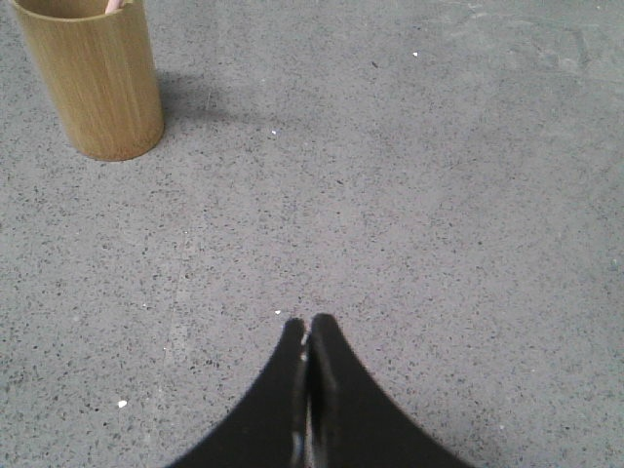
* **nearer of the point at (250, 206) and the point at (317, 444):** point at (317, 444)
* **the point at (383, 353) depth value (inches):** 13.0
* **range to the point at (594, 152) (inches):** 18.8
